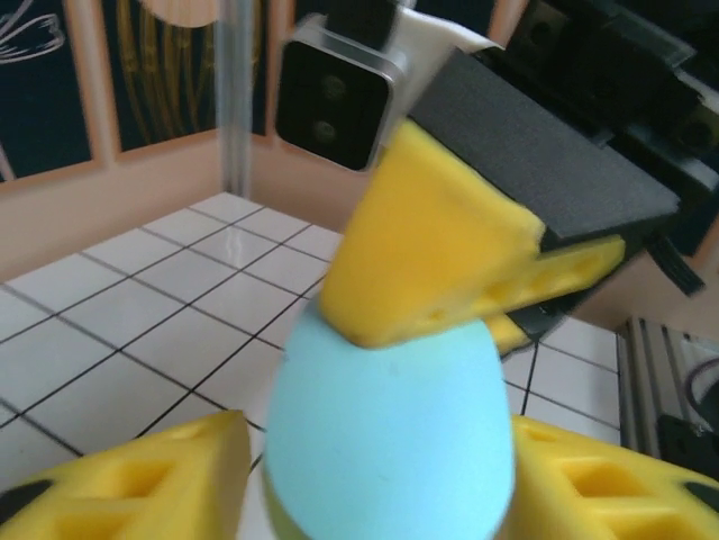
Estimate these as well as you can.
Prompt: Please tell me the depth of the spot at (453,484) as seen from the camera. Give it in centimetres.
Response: 6.3 cm

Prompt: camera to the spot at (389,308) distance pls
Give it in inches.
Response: 3.1 in

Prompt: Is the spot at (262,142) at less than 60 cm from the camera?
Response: no

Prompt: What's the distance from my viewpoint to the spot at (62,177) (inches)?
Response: 22.4 in

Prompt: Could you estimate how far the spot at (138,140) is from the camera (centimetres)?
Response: 65.7 cm

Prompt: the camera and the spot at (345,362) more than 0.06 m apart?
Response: yes

